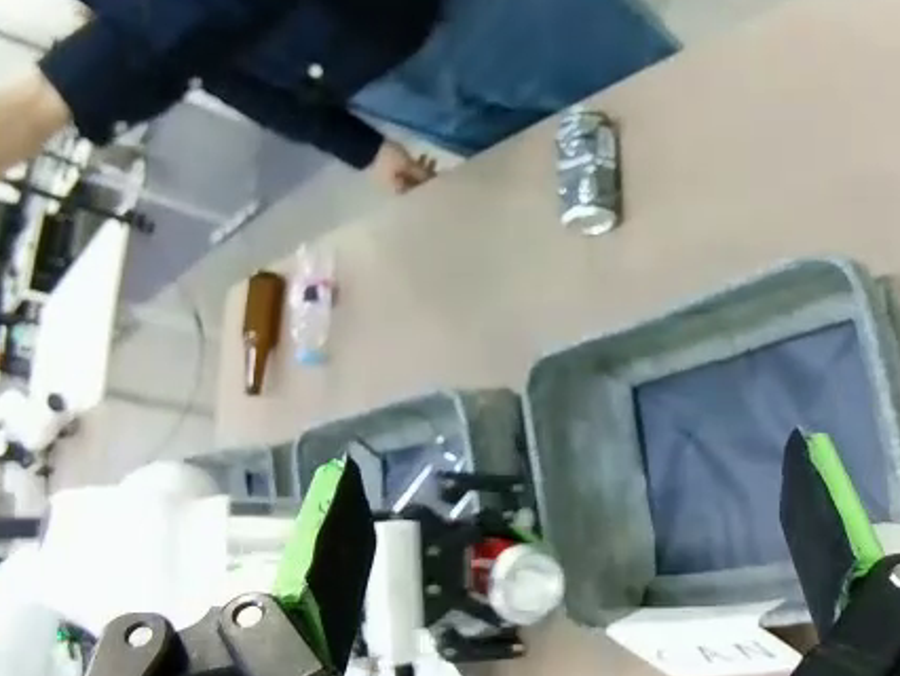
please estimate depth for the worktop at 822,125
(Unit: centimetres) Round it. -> 60
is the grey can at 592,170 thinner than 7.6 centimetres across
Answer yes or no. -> yes
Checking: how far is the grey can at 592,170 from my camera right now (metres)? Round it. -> 0.71
